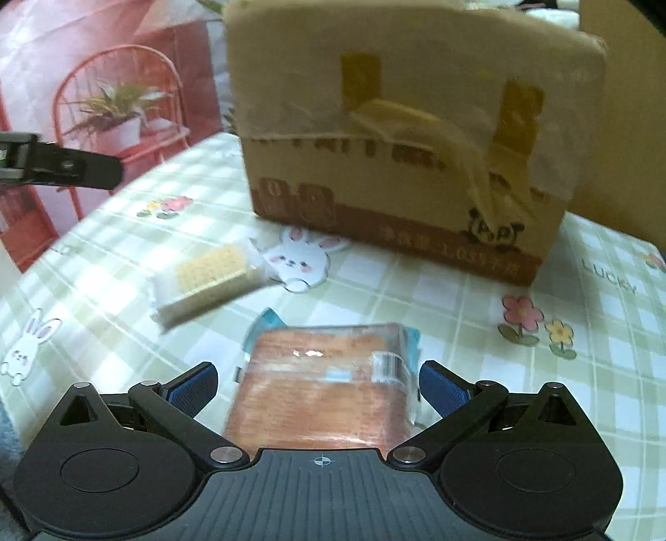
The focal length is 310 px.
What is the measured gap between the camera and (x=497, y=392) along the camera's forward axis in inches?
3.08

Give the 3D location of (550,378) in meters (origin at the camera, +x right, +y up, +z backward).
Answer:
(0.174, -0.068, -0.183)

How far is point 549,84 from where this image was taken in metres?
0.126

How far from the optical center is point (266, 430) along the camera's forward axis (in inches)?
5.39

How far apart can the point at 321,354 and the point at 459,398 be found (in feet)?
0.290

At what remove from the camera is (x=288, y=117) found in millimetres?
232

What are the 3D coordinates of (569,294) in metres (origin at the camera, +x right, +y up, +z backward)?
(0.247, -0.005, -0.239)

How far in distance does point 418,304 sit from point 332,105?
0.172 meters

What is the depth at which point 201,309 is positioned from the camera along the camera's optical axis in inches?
9.80

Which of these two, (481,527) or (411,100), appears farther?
(411,100)

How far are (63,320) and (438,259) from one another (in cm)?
38.8

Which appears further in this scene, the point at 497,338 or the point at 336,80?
the point at 497,338

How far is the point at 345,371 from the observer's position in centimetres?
15.6

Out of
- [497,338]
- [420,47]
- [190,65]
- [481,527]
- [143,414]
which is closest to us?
[481,527]

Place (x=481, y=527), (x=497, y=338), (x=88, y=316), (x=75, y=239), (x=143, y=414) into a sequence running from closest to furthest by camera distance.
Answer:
(x=481, y=527)
(x=143, y=414)
(x=497, y=338)
(x=88, y=316)
(x=75, y=239)

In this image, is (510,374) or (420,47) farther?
(510,374)

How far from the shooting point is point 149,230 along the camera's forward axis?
1.122ft

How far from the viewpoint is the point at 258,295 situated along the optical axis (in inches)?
10.14

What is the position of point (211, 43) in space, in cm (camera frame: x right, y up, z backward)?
(-35.0, 77.9, -70.3)

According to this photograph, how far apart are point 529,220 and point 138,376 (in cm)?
33.1

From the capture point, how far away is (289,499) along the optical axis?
4.5cm

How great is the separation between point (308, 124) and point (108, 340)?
0.837ft

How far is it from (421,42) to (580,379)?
27.4cm
